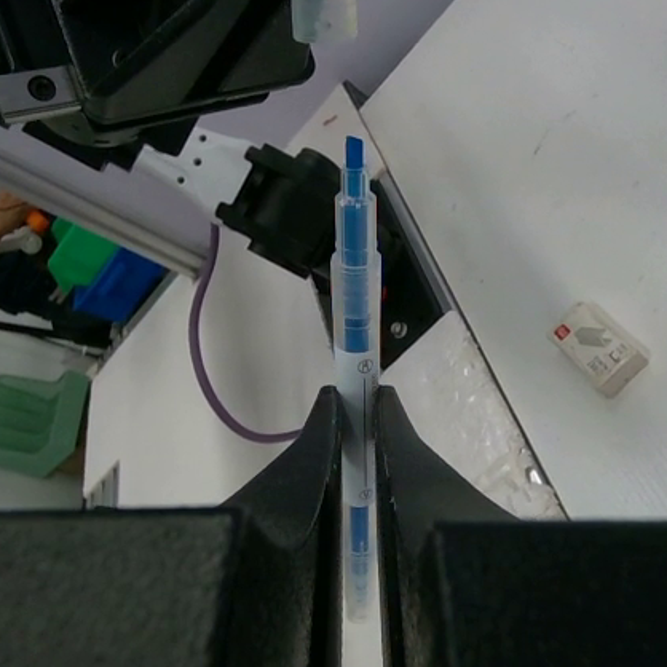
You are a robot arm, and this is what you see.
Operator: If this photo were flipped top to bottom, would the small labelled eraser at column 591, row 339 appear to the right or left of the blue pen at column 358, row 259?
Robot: Right.
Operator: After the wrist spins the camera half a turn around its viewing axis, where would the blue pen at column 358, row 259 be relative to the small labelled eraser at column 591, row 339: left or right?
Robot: Right.
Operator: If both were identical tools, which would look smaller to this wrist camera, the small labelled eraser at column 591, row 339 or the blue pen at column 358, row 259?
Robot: The small labelled eraser.
